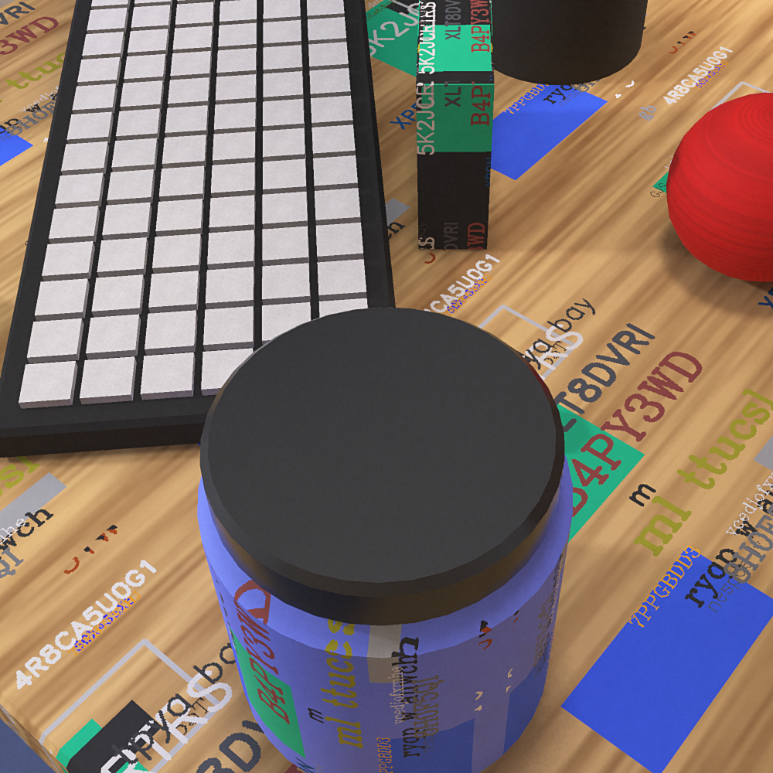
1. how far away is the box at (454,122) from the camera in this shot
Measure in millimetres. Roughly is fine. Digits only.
379
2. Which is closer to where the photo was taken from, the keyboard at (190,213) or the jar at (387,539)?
jar
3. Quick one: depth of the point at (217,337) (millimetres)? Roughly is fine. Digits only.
375
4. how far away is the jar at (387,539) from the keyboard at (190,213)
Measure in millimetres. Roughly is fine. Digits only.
223
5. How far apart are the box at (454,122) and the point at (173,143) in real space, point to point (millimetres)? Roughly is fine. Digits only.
122
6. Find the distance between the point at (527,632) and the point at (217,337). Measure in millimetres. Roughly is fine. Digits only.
167
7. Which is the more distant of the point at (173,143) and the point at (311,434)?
point at (173,143)
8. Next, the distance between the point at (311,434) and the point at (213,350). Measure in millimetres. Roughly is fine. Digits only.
141
